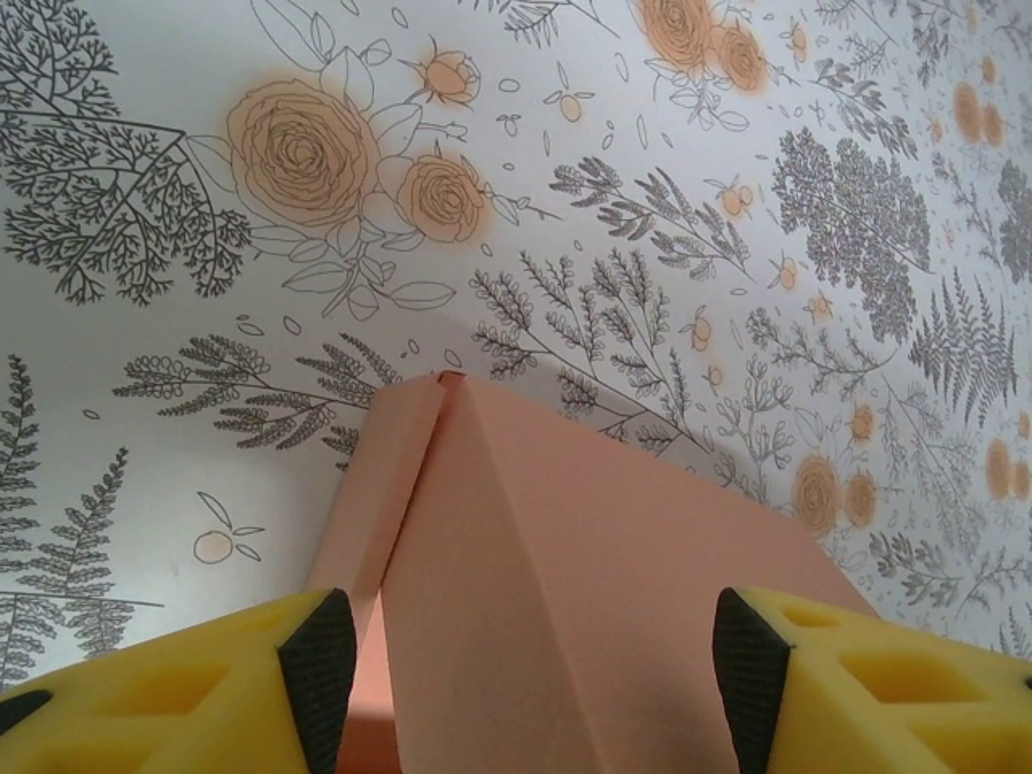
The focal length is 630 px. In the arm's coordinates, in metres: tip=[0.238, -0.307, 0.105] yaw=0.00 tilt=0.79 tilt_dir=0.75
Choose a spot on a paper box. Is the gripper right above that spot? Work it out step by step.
Paper box: at (550, 563)
Where the gripper would land: (514, 610)
Gap right in the picture ≈ 0.009 m
Gap up in the picture ≈ 0.005 m
Picture right, in the arm's axes = (cos(yaw), sin(yaw)) = (cos(0.00), sin(0.00)) = (1.000, 0.000)
Picture up, in the arm's axes = (-sin(yaw), cos(yaw)) = (0.000, 1.000)
Move = gap right * picture right + gap up * picture up = 0.009 * (1.000, 0.000) + 0.005 * (0.000, 1.000) = (0.009, 0.005) m
Target = tip + move = (0.238, -0.307) + (0.009, 0.005) = (0.247, -0.302) m
Distance to move = sqrt(0.009^2 + 0.005^2) = 0.010 m
Lined up (within 0.02 m)? 0.010 < 0.02, so yes
